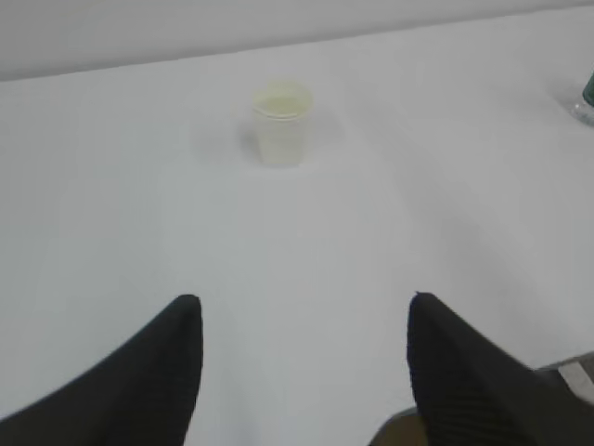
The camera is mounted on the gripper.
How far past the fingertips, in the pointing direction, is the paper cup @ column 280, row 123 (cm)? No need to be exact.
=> 38 cm.
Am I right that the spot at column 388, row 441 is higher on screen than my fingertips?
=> No.
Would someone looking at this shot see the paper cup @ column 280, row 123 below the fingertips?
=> No.
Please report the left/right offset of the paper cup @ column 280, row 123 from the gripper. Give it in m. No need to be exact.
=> Left by 0.02 m.
